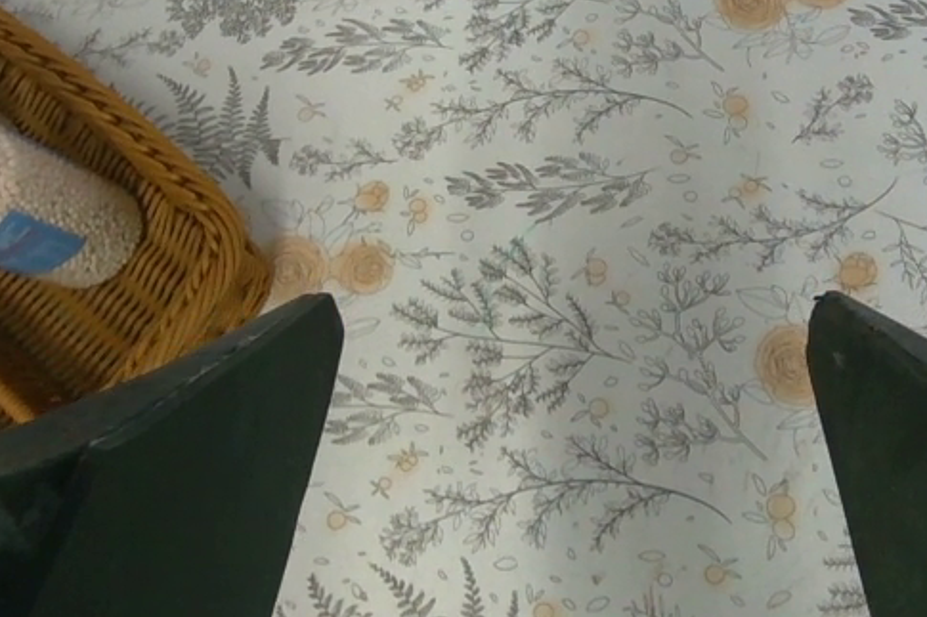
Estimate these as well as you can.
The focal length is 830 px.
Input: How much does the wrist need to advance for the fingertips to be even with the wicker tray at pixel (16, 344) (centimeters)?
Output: 13.3cm.
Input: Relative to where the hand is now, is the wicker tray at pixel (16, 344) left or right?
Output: Left.
